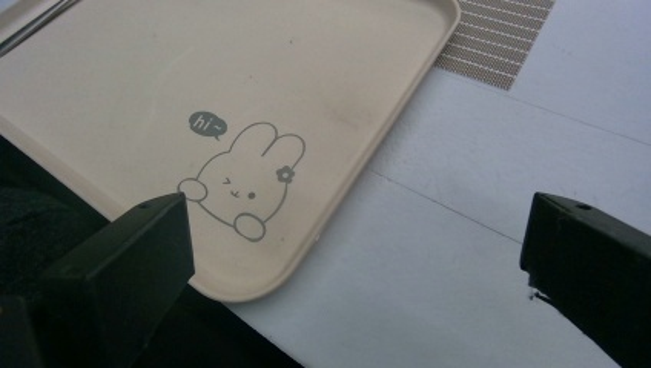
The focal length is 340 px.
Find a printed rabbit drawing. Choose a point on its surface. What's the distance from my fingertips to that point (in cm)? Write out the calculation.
Where the fingertips would meet: at (351, 203), depth ~ 11.2 cm
Printed rabbit drawing: at (238, 187), depth ~ 20.4 cm
Forward = object depth - fingertip depth = 20.4 - 11.2 = 9.2 cm
Right of the fingertips ~ -6.1 cm
Down from the fingertips ~ -0.4 cm
Distance = sqrt(forward**2 + right**2 + down**2) = sqrt(9.2**2 + (-6.1)**2 + (-0.4)**2) = 11.0 cm
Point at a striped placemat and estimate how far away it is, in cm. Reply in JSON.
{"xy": [487, 49], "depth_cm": 23.7}
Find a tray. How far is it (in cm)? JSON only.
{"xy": [226, 101], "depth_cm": 23.9}
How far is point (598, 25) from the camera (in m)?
0.236
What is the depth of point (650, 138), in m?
0.191
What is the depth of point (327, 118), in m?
0.221
